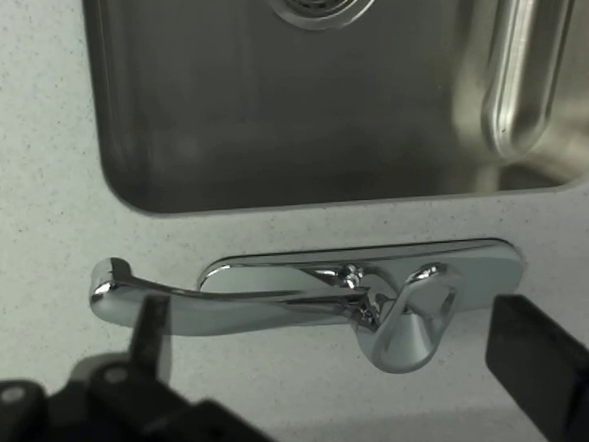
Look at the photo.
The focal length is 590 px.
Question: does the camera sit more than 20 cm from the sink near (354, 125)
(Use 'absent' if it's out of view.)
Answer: yes

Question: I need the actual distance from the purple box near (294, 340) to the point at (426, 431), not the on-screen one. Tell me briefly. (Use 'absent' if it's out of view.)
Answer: absent

